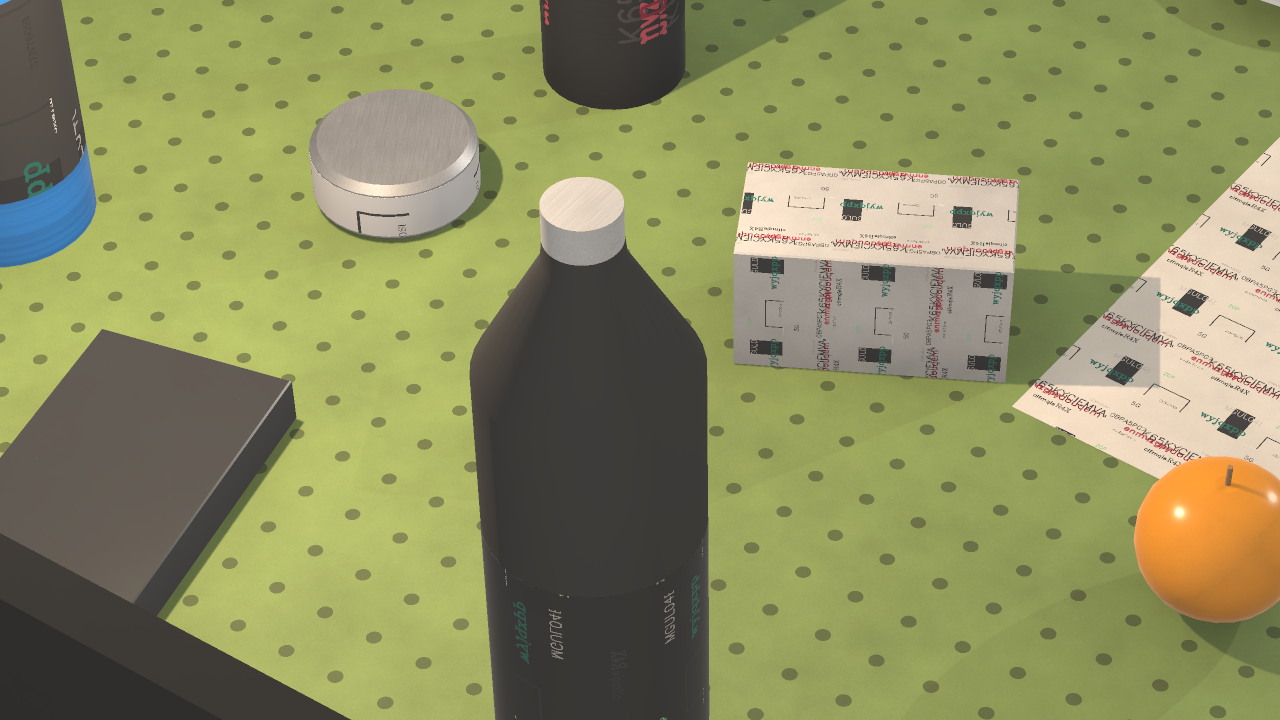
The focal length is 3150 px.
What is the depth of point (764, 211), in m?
1.479
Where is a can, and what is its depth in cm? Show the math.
Location: (395, 163)
Opposite edges: (311, 172), (478, 155)
Apparent size = √((478 - 311)² + (172 - 155)²) = 168 px
True size ≈ 8.4 cm
Distance from the camera = focal length × true size / apparent size = 3150 × 8.4 / 168 = 157.5 cm
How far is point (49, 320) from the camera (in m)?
1.539
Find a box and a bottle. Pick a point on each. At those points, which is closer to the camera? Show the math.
Box: pixel (875, 272), depth ≈ 145.6 cm
Bottle: pixel (593, 480), depth ≈ 114.3 cm
Compare the depths: 114.3 < 145.6
Closer to the camera: bottle
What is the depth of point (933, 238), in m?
1.463
